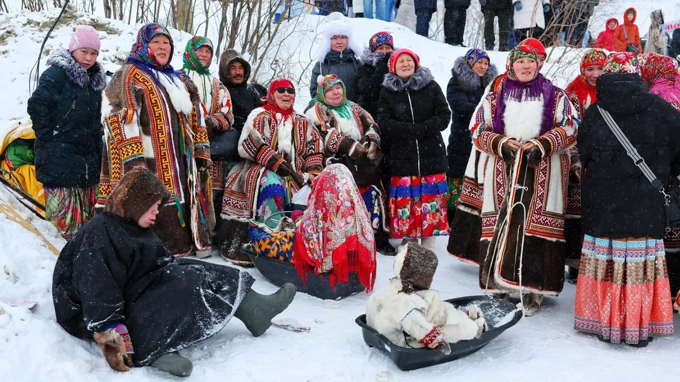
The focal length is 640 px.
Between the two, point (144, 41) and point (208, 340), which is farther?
point (144, 41)

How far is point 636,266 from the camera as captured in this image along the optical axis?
4.00 metres

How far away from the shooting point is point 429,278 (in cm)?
364

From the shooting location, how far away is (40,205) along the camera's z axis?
17.3 feet

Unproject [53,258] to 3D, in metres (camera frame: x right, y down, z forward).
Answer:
(-1.85, 0.43, 4.14)

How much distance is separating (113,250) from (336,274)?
174 cm

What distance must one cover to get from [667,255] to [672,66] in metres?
1.35

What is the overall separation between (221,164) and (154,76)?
1225mm

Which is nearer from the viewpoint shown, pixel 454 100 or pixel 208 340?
pixel 208 340

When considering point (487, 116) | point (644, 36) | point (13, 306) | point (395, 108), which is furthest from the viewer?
point (644, 36)

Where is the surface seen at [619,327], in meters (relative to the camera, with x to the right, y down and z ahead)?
(1.76, 0.86, 4.04)

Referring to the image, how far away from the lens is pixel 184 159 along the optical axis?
5.05 metres

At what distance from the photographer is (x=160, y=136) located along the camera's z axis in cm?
485

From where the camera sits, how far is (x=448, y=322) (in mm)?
3652

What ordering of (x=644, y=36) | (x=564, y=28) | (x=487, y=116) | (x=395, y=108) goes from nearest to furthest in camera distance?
(x=487, y=116)
(x=395, y=108)
(x=564, y=28)
(x=644, y=36)

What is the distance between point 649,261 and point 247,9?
7339 mm

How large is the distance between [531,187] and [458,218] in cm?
119

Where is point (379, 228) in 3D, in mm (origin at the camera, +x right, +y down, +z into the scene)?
(371, 359, 6066)

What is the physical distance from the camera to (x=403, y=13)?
13.2m

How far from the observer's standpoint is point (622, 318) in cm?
405

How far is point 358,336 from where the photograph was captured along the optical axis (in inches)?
157

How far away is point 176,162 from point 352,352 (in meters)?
2.15

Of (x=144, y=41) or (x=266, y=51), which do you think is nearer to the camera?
(x=144, y=41)
